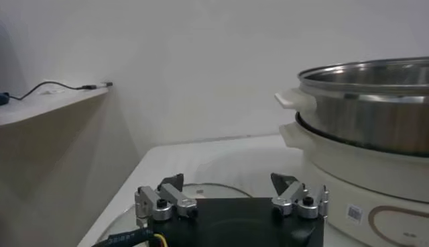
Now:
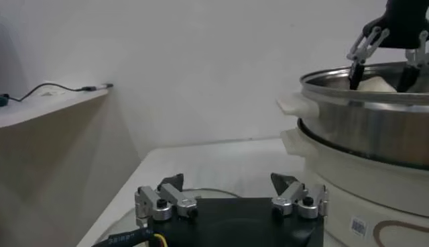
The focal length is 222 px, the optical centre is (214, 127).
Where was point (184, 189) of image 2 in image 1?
[185, 186]
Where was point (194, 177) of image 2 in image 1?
[194, 173]
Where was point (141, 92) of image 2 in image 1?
[141, 90]
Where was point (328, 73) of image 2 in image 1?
[325, 70]
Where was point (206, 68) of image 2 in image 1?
[205, 66]
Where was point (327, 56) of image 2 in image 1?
[323, 53]
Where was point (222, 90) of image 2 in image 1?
[221, 88]
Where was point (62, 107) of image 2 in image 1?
[63, 104]
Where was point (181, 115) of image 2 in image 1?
[180, 113]
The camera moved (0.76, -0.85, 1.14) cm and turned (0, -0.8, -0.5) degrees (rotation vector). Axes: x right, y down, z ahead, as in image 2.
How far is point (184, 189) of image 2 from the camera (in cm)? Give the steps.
Same point in image 1: (185, 186)
Lens distortion: small
Without the rotation = (185, 186) rotated by (0, 0.8, 0.5) degrees = (188, 186)
Disparity in x = 188 − 184 = 4 px, too small to triangulate
Depth ≈ 49.2 cm
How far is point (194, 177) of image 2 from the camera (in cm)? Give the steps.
Same point in image 1: (194, 173)
Lens distortion: small
Without the rotation = (194, 173) rotated by (0, 0.8, 0.5) degrees = (197, 173)
Disparity in y = 173 − 177 = -4 px, too small to triangulate
Depth ≈ 53.9 cm
